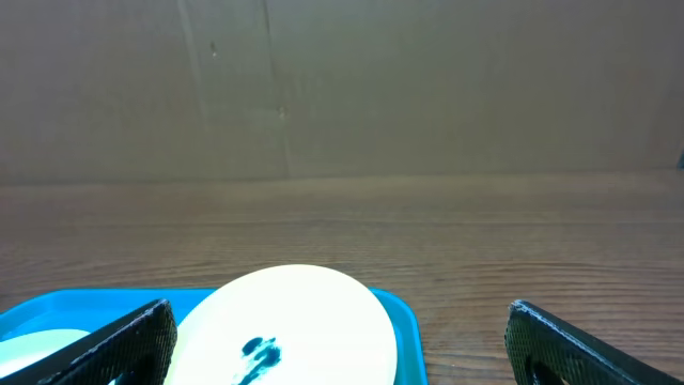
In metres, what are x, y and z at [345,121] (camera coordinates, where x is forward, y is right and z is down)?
(0.592, 0.012, -0.119)

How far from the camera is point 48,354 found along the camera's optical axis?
313 millimetres

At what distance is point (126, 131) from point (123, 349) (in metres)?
0.69

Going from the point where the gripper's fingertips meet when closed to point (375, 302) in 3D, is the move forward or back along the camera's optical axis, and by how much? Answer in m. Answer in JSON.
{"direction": "forward", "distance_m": 0.198}

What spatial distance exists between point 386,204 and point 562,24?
36.6 cm

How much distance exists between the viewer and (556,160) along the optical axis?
1.918ft

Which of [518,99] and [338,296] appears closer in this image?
[338,296]

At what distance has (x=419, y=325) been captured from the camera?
317 mm

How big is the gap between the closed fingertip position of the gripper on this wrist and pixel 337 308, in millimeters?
237

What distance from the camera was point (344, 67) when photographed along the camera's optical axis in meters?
0.56

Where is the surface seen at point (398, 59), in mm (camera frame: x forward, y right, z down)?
(542, 93, -206)

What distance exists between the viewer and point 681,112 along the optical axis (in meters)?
0.53

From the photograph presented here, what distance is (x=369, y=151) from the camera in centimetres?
61.0

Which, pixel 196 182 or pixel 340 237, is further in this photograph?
pixel 196 182

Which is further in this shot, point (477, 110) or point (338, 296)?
point (477, 110)

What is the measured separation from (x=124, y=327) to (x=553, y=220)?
1.647ft

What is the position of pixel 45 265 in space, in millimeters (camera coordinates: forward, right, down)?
(447, -383, 97)

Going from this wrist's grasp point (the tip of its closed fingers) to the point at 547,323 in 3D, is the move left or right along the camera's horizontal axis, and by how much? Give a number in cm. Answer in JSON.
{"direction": "right", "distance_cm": 4.7}

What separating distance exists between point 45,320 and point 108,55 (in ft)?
1.45

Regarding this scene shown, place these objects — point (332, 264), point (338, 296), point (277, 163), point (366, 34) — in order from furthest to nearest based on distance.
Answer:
point (277, 163) → point (366, 34) → point (332, 264) → point (338, 296)

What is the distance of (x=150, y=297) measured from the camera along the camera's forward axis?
1.196 feet

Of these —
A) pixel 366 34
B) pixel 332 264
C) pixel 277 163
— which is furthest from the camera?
pixel 277 163

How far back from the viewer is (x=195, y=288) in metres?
0.39

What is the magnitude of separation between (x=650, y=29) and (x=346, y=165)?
0.49 meters

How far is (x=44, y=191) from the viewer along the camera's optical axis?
2.224 ft

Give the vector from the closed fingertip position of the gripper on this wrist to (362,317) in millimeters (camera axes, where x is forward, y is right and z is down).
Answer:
(209, 21, 75)

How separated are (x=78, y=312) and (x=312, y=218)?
0.29 meters
